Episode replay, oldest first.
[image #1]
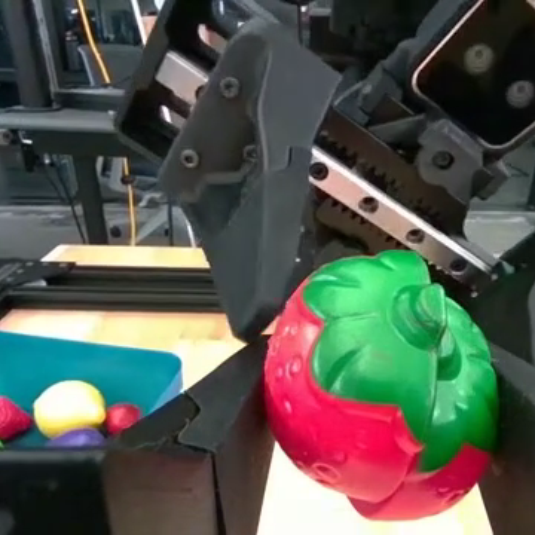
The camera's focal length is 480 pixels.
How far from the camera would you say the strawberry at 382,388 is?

The camera is 72 mm from the strawberry at 382,388.

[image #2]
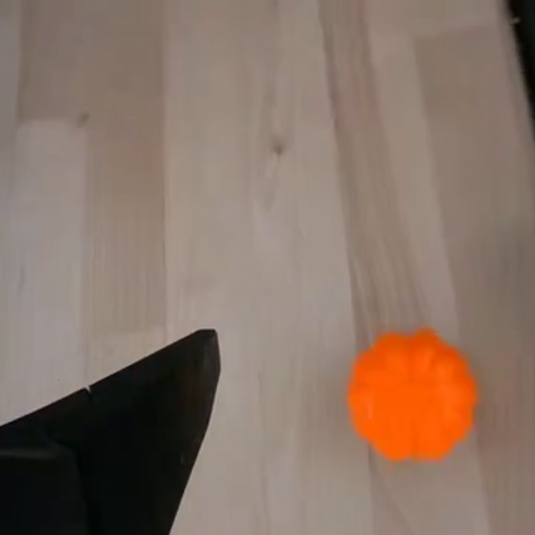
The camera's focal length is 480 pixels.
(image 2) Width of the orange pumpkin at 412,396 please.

50 mm wide.

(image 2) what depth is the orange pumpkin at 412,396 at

It's about 179 mm away.

